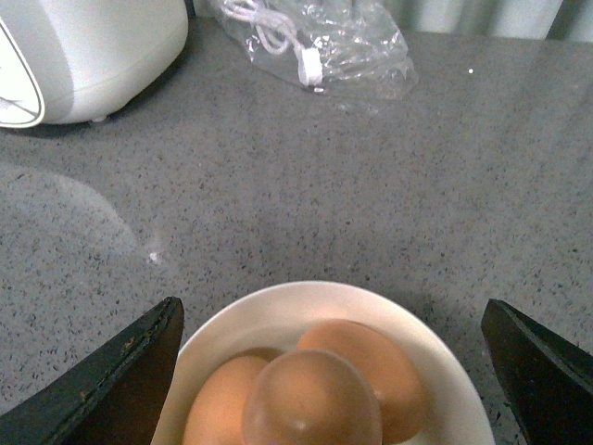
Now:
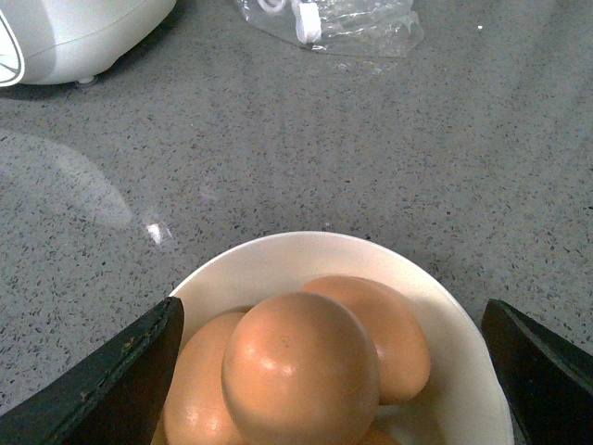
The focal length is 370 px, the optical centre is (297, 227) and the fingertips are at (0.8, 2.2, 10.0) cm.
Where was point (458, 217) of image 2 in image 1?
[451, 259]
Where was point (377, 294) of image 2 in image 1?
[377, 342]
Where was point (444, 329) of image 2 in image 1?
[437, 372]
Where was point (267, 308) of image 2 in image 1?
[280, 368]
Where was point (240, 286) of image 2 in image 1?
[247, 332]
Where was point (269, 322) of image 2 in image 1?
[284, 382]
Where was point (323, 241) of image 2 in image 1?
[327, 290]
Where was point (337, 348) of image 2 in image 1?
[346, 408]
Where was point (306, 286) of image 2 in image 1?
[310, 332]
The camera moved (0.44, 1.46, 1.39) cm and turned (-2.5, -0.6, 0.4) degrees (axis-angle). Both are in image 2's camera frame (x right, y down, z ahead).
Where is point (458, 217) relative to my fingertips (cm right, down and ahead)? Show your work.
In image 1: (451, 259)
Lens distortion: small
With the camera's turn undone = (451, 259) rotated by (2.5, 0.6, -0.4) degrees = (455, 242)
Shift in y = 242 − 217 = 25 px
Pixels from centre = 242 − 227 = 15 px
Depth = (focal length × move down − pixels from centre × move ahead) ÷ shift = (370 × 1.46 − 15 × 1.39) ÷ 25 = (540.2 − 20.85) ÷ 25 = 519.35 ÷ 25 = 20.8 cm
Right of the camera = (x − centre x) × depth ÷ focal length = (458 − 297) × 20.8 ÷ 370 = 9.1 cm
Down from the camera = (y − centre y) × depth ÷ focal length = (217 − 227) × 20.8 ÷ 370 = -0.6 cm
From the fingertips = (right, down, depth) − fingertips = (9.1, -0.6, 20.8) − (0.8, 2.2, 10.0) = (8.3, -2.8, 10.8) cm
Between the fingers? no
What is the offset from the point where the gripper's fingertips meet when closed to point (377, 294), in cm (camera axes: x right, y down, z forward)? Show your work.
In image 1: (377, 342)
Lens distortion: small
With the camera's turn undone = (377, 342) rotated by (2.5, 0.6, -0.4) degrees = (381, 324)
Shift in y = 324 − 294 = 30 px
Pixels from centre = 324 − 227 = 97 px
Depth = (focal length × move down − pixels from centre × move ahead) ÷ shift = (370 × 1.46 − 97 × 1.39) ÷ 30 = (540.2 − 134.83) ÷ 30 = 405.37 ÷ 30 = 13.5 cm
Right of the camera = (x − centre x) × depth ÷ focal length = (377 − 297) × 13.5 ÷ 370 = 2.9 cm
Down from the camera = (y − centre y) × depth ÷ focal length = (294 − 227) × 13.5 ÷ 370 = 2.4 cm
From the fingertips = (right, down, depth) − fingertips = (2.9, 2.4, 13.5) − (0.8, 2.2, 10.0) = (2.1, 0.2, 3.5) cm
Between the fingers? no
